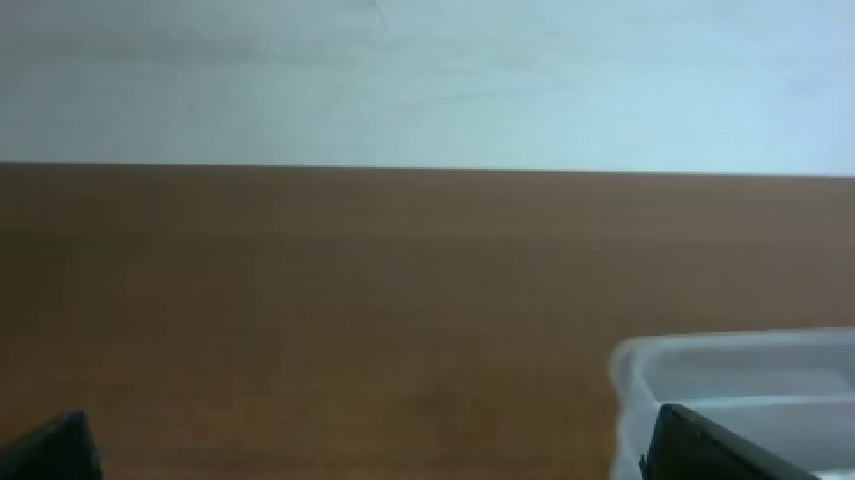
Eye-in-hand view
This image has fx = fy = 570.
Prompt: Please estimate the fingertips' distance from the container near (824, 392). Answer in a sentence.
Response: The container near (824, 392) is located 24.4 cm from the end effector's fingertips.

